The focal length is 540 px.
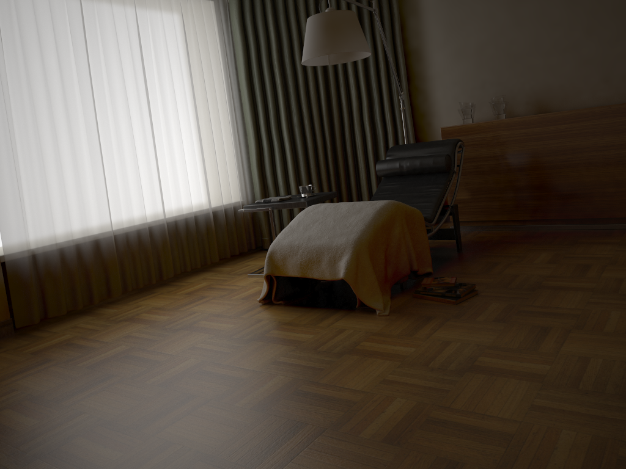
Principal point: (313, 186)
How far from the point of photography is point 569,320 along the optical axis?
231 centimetres

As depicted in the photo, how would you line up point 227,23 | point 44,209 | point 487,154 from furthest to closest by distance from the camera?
1. point 227,23
2. point 487,154
3. point 44,209

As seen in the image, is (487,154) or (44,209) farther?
(487,154)

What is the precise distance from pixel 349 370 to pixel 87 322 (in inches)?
74.6

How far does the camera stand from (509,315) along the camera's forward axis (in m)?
2.47

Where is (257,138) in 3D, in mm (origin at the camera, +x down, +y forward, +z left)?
(-415, 4762, 488)

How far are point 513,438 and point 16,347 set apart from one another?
2618 millimetres

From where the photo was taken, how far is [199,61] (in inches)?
174

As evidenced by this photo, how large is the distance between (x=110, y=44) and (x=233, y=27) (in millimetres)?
1236

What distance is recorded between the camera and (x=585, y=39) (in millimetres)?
4246

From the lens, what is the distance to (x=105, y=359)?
2574 millimetres

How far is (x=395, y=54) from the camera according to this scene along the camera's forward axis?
4961 millimetres

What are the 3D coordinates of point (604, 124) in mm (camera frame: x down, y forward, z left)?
(-437, 3860, -2087)

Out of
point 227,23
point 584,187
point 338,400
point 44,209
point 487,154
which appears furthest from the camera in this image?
point 227,23

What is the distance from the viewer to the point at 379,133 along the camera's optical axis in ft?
16.2

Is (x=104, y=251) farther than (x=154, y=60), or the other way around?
(x=154, y=60)

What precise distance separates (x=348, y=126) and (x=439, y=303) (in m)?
2.47

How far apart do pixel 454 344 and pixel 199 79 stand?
121 inches

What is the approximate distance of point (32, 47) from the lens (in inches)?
131

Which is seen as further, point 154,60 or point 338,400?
point 154,60

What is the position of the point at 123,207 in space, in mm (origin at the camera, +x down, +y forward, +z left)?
(150, 3787, 1327)

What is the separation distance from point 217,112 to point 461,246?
2.24 m

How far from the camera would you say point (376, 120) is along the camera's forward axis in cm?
495
